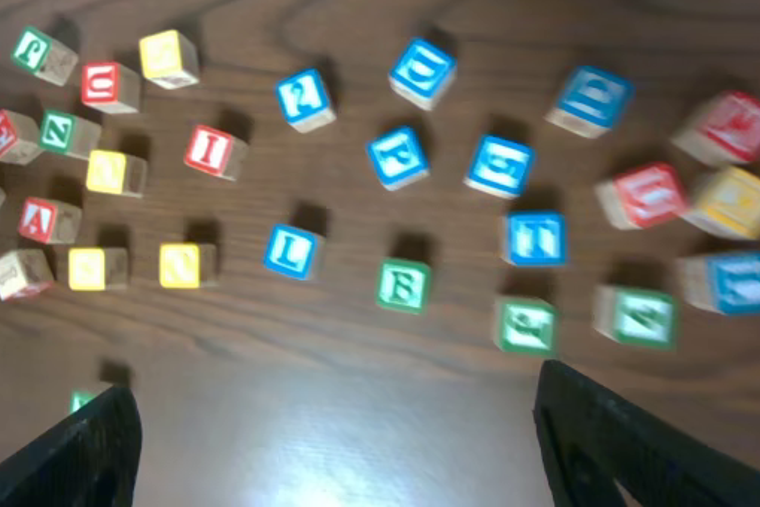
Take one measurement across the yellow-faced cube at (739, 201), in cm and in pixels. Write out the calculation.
True size ≈ 3.6 cm
Opposite edges: (722, 236), (752, 176)
Apparent size = √((752 - 722)² + (236 - 176)²) = 67 px
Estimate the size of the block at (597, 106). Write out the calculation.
True size ≈ 3.5 cm
Opposite edges: (564, 87), (617, 118)
Apparent size = √((617 - 564)² + (118 - 87)²) = 61 px
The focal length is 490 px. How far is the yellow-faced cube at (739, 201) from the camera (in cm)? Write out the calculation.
Distance from the camera = focal length × true size / apparent size = 490 × 3.6 / 67 = 26.3 cm
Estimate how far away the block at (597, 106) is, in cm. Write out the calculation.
Distance from the camera = focal length × true size / apparent size = 490 × 3.5 / 61 = 28.1 cm
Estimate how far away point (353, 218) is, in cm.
34.5
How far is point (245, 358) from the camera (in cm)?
36.2
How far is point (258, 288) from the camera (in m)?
0.360
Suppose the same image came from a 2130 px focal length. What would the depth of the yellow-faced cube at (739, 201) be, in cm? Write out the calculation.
Distance from the camera = focal length × true size / apparent size = 2130 × 3.6 / 67 = 114.4 cm
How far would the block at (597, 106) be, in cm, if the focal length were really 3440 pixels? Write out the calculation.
Distance from the camera = focal length × true size / apparent size = 3440 × 3.5 / 61 = 197.4 cm
